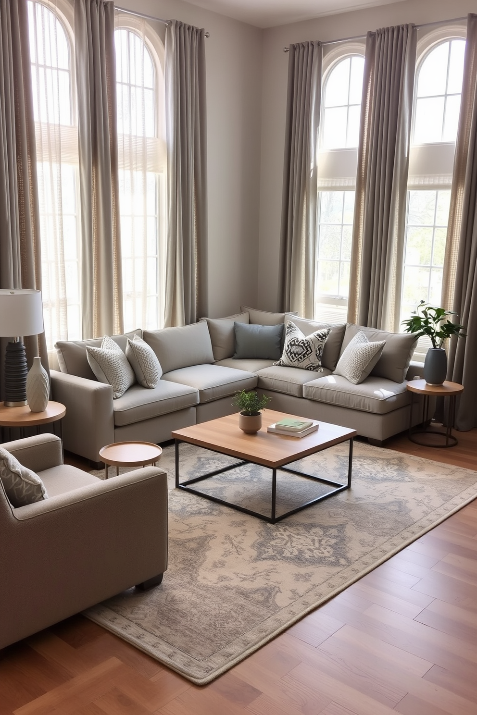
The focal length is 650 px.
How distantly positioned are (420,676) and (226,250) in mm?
5244

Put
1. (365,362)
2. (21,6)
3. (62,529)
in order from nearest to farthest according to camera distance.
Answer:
(62,529) < (21,6) < (365,362)

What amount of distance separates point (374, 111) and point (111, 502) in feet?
15.9

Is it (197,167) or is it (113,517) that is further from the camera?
(197,167)

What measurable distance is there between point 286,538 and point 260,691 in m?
1.35

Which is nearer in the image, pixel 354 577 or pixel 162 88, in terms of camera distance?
pixel 354 577

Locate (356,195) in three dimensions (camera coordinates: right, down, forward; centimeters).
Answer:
(119, -163, 656)

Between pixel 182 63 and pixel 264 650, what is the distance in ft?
17.5

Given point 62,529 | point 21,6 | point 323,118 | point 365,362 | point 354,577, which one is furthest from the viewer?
point 323,118

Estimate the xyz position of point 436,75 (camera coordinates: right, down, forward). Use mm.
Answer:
(1852, -2638, 6074)

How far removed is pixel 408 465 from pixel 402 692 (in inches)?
108

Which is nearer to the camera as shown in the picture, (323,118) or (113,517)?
(113,517)

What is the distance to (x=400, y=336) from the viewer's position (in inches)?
233

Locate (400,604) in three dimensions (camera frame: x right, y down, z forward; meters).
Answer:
(0.81, 1.24, 3.27)

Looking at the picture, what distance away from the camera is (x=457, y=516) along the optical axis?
430cm

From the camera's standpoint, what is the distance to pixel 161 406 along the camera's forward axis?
528 centimetres

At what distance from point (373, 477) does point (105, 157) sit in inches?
137

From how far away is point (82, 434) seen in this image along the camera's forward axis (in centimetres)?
497

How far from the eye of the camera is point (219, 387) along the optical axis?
5832 mm

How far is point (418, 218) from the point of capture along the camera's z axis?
20.8 feet

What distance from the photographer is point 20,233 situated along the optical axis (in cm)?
508

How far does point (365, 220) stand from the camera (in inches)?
254

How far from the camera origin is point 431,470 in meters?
5.12
